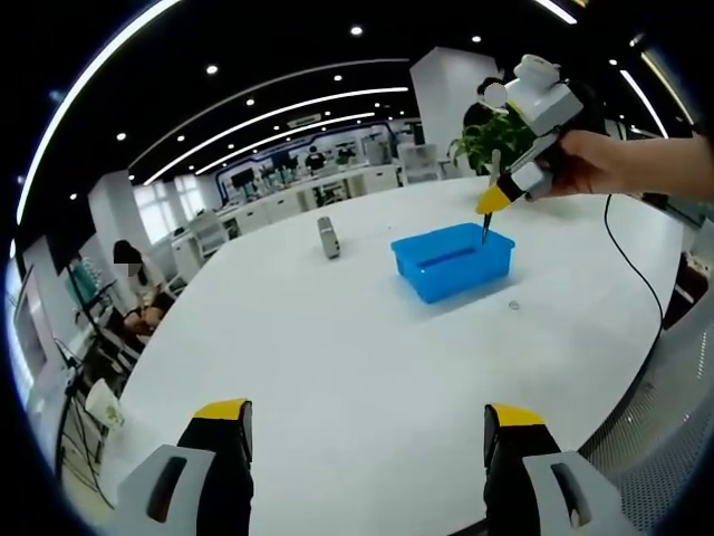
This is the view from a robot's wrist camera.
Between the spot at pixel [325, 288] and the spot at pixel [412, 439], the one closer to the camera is the spot at pixel [412, 439].
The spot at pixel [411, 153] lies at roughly 100.1 in from the camera.
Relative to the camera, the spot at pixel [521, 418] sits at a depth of 3.0 in.
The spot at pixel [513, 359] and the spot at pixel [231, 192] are 254.0 in apart.
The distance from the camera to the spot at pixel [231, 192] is 190.7 in.
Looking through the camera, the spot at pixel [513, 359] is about 8.1 in away.
